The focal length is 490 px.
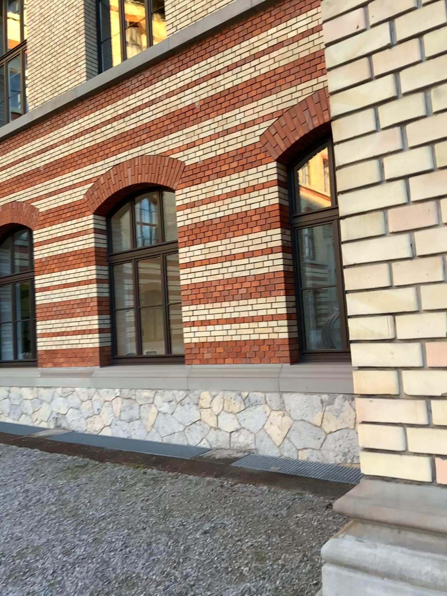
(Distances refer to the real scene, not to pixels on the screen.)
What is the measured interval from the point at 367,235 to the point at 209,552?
9.13 feet

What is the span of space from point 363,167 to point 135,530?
11.0 ft

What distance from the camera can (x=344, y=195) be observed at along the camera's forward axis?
1366 millimetres

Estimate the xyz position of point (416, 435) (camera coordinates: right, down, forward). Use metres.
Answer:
(0.48, 0.36, 1.23)

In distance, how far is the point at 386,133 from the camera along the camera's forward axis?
1.29 meters

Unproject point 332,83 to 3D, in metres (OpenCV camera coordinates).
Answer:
(0.31, -0.59, 1.40)

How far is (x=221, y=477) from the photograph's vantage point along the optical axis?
4727mm

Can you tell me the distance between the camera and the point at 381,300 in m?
1.29

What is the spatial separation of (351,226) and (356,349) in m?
0.34

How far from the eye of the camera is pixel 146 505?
4.19m

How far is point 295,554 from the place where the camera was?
319 centimetres

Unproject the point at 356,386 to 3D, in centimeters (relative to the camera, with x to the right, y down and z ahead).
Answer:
(36, 25, 132)

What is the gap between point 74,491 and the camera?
4645mm

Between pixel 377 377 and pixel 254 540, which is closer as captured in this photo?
pixel 377 377

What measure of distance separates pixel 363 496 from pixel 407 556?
166mm

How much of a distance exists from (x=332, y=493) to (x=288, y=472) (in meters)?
0.45

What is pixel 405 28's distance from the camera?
1261mm

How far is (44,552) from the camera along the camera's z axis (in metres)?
3.43

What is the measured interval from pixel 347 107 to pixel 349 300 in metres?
0.53
